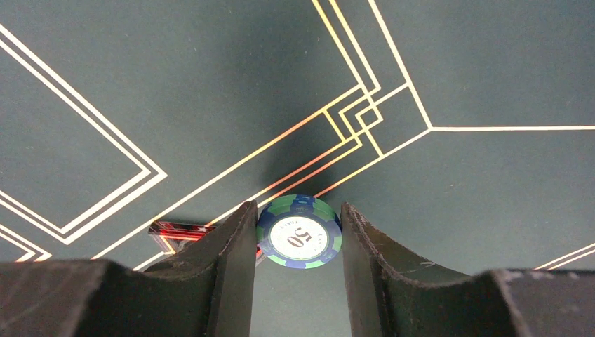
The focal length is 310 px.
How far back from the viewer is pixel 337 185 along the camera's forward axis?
0.16 m

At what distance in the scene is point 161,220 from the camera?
16.6 centimetres

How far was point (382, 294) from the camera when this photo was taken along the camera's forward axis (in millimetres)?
74

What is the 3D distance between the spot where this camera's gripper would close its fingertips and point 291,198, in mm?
18

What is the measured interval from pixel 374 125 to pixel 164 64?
96mm

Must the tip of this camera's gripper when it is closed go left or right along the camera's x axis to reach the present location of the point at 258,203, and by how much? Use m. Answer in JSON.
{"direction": "left", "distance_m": 0.022}

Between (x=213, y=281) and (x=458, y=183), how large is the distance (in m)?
0.15

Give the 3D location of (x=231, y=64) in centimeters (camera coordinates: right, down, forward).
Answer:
(-3.0, -4.5, 12.7)

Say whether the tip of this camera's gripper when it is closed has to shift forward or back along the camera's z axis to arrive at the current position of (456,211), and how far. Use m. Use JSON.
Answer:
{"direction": "forward", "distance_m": 0.032}

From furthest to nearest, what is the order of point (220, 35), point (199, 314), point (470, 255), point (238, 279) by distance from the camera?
point (470, 255), point (220, 35), point (238, 279), point (199, 314)

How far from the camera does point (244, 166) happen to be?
15.2cm

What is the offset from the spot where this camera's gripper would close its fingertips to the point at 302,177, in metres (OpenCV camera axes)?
(0.001, -0.024, 0.011)

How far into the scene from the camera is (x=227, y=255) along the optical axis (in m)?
0.09

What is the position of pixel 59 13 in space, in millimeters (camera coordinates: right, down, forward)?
(-91, -59, 112)

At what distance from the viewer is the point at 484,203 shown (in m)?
0.18

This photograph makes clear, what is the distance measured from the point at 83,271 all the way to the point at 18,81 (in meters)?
0.14

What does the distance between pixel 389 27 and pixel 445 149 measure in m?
0.07

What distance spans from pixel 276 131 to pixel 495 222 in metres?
0.15

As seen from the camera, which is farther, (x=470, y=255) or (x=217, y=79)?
(x=470, y=255)

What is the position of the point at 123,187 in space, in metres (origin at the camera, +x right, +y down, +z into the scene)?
(-0.091, 0.008, 0.153)

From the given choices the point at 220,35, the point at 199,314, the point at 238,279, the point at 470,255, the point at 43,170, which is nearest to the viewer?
the point at 199,314

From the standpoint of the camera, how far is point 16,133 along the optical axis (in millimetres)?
134

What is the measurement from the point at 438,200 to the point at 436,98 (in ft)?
0.20

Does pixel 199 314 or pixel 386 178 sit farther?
pixel 386 178

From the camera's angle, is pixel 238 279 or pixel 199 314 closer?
pixel 199 314

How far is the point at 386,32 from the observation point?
12.5cm

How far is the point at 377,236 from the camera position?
0.10 m
